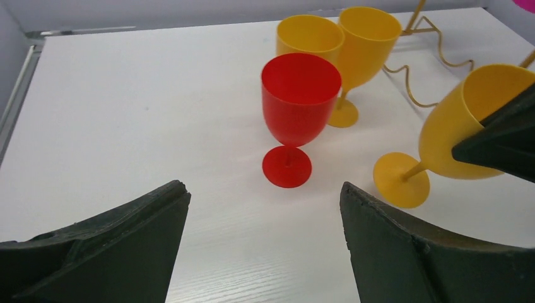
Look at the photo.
As a shutter curtain closes across the frame starting from the left, which is hidden last, the stem at (x=411, y=173) or the red cup at (x=301, y=79)?

the stem

Would a coin placed midway between the stem at (x=411, y=173) and the red cup at (x=301, y=79) be on the left of the red cup at (x=301, y=79) in the photo?

no

